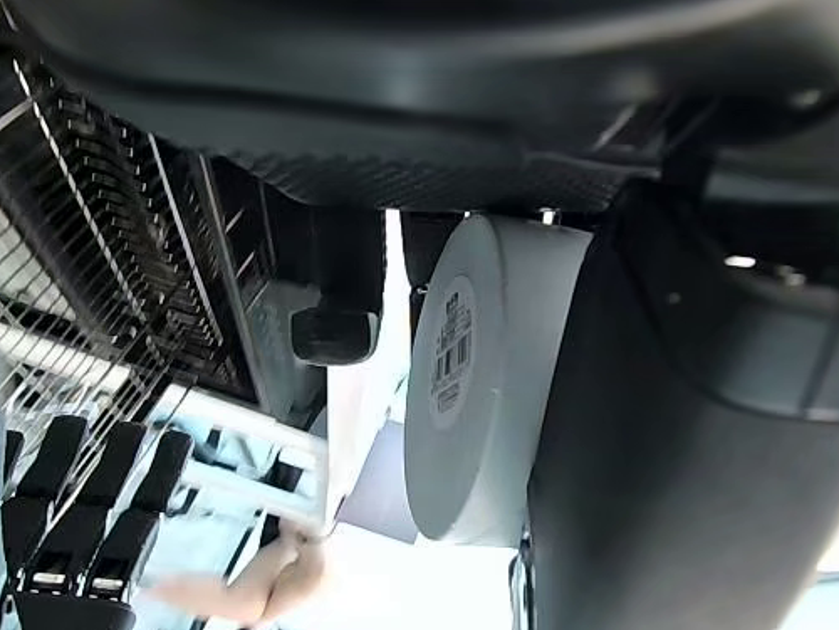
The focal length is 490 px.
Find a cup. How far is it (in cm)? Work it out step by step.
Position in the image: (489, 383)
Edge pixels: (443, 541), (518, 219)
Apparent span = sqrt((518 - 443)^2 + (541 - 219)^2) = 331 px
Physical span: about 5.6 cm
Depth = focal length * physical span / apparent span = 490 * 5.6 / 331 = 8.3 cm
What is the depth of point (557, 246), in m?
0.083
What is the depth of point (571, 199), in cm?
9.1
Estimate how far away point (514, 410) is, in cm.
7.3
